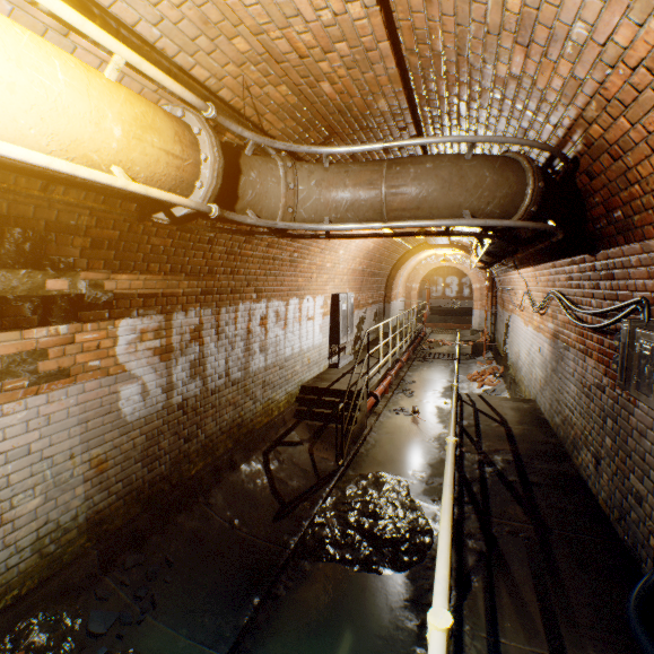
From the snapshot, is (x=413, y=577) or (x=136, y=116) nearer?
(x=136, y=116)

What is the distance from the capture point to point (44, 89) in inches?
46.2

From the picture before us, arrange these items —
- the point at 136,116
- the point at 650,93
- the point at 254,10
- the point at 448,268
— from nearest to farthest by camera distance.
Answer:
the point at 136,116 < the point at 650,93 < the point at 254,10 < the point at 448,268

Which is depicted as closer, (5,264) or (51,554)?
(5,264)

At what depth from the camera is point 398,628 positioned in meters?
3.34

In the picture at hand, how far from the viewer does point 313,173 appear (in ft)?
8.08

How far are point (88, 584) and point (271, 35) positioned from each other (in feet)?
15.3

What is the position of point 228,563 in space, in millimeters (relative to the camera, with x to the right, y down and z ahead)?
(-1055, 2549, 3955)

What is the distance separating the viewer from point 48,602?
2.98 metres

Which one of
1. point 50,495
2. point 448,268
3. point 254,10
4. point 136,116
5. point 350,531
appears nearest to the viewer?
point 136,116

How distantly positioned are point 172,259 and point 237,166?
2218 mm

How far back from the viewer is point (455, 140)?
7.13 feet

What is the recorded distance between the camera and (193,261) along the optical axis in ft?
14.2

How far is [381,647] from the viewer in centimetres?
317

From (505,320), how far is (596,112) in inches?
400

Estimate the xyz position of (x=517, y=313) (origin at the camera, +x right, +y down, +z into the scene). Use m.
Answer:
(4.74, -0.34, 8.80)

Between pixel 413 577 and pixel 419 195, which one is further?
pixel 413 577

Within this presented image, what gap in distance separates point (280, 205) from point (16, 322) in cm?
216

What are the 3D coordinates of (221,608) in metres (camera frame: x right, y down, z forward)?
(-0.98, 2.64, 3.44)

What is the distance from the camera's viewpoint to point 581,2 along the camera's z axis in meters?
1.58

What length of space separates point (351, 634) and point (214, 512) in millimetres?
2102

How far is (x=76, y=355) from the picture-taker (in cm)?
324

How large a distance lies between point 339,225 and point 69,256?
7.24ft
